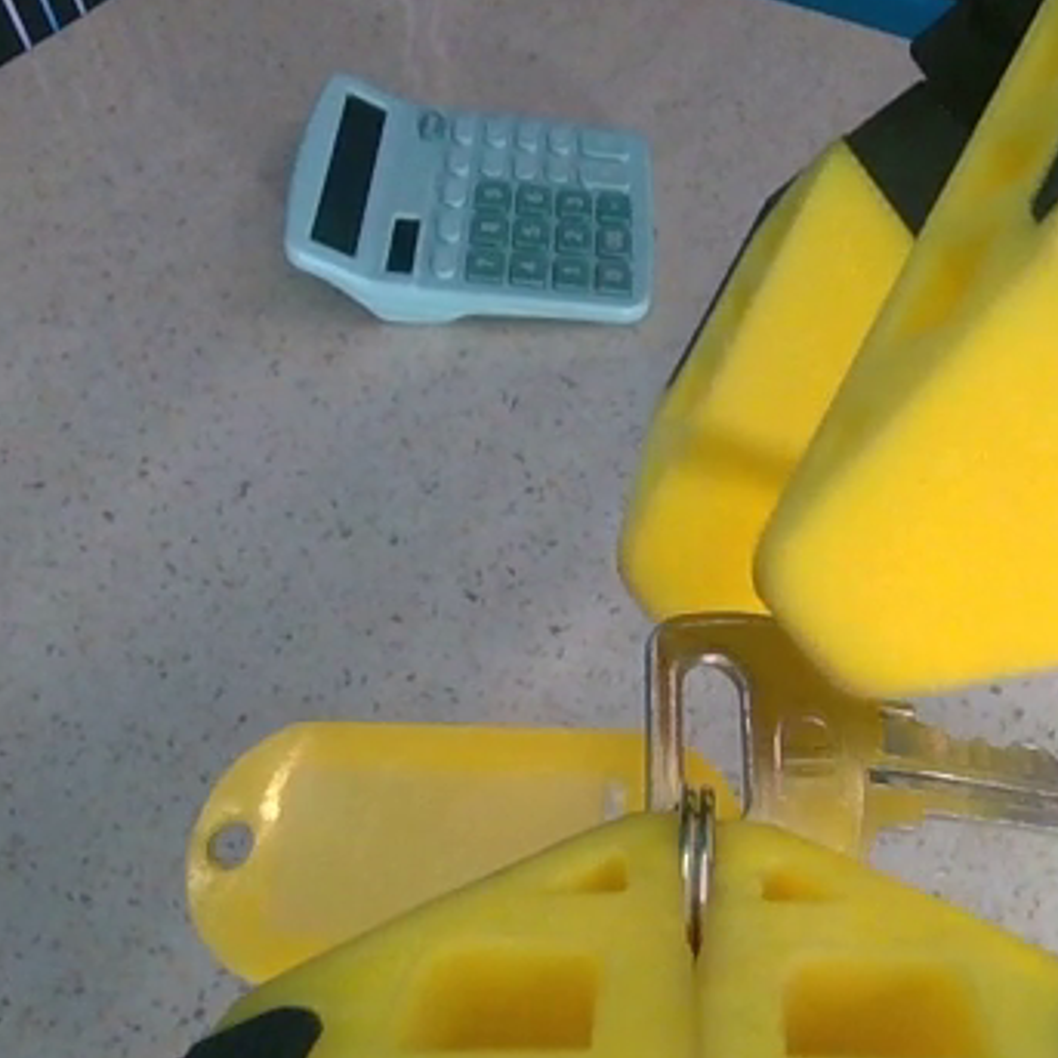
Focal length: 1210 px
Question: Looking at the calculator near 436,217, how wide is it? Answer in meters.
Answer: 0.145

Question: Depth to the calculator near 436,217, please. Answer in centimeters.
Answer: 48.9

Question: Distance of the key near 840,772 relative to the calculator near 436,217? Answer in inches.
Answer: 16.5

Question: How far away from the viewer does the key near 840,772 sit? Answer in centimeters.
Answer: 10.5

